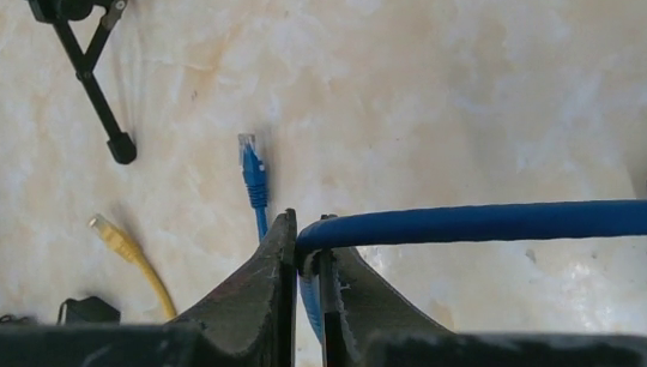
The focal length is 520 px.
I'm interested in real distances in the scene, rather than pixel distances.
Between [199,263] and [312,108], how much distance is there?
0.445 ft

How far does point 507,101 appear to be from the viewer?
9.07 inches

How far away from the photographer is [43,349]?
0.111 ft

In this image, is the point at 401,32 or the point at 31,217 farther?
the point at 31,217

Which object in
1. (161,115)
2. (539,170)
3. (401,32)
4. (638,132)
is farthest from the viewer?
(161,115)

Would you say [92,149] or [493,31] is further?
[92,149]

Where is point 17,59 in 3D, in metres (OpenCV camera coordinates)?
(-0.271, -0.110, 0.450)

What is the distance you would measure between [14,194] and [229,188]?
0.265 metres

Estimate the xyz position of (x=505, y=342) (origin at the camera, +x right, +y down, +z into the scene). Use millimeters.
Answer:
(12, 10, 34)

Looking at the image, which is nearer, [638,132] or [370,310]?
[370,310]

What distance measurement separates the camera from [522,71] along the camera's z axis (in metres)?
0.225

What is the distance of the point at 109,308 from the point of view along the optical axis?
0.402 m

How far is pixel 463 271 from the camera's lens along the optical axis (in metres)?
0.250

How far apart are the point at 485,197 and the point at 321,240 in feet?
0.489

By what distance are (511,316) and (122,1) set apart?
307mm

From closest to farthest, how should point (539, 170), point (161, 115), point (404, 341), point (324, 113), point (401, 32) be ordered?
point (404, 341) → point (539, 170) → point (401, 32) → point (324, 113) → point (161, 115)

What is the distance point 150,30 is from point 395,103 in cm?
19.3

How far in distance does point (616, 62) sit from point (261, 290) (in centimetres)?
18.6

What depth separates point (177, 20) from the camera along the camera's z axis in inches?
13.28

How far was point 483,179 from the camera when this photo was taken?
9.46 inches

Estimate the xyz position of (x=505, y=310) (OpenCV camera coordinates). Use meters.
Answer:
(0.084, 0.058, 0.242)

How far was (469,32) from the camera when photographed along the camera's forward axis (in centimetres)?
23.6

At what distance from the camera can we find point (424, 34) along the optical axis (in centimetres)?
24.8
